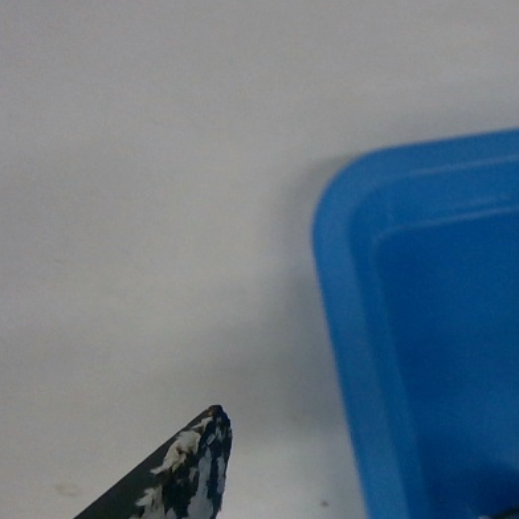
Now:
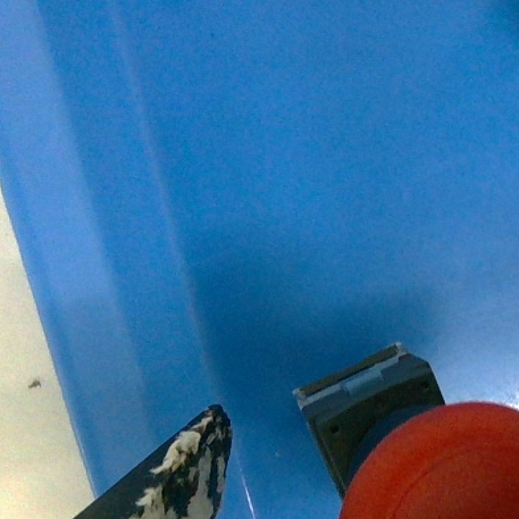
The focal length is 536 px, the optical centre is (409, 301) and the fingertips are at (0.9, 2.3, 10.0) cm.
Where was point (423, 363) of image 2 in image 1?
out of view
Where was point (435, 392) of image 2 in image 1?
out of view
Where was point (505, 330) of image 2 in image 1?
out of view
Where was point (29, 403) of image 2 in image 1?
[320, 516]
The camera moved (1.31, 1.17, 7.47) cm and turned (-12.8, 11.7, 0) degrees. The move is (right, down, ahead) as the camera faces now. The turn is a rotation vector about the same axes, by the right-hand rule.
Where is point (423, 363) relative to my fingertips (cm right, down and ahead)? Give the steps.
Same point in image 1: out of view, so can't triangulate
Estimated depth ≈ 11.3 cm
Right of the camera = (x - centre x) * depth / focal length = (423 - 409) * 11.3 / 536 = 0.3 cm
Down from the camera = (y - centre y) * depth / focal length = (363 - 301) * 11.3 / 536 = 1.3 cm
Offset = (right, down, depth) - fingertips = (0.3, 1.3, 11.3) - (0.9, 2.3, 10.0) = (-0.6, -1.0, 1.3) cm
Between the fingers? no
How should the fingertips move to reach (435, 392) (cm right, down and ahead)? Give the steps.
Same point in image 1: out of view, so can't triangulate
Estimated depth ≈ 11.1 cm
Right of the camera = (x - centre x) * depth / focal length = (435 - 409) * 11.1 / 536 = 0.5 cm
Down from the camera = (y - centre y) * depth / focal length = (392 - 301) * 11.1 / 536 = 1.9 cm
Offset = (right, down, depth) - fingertips = (0.5, 1.9, 11.1) - (0.9, 2.3, 10.0) = (-0.4, -0.4, 1.1) cm
Between the fingers? maybe
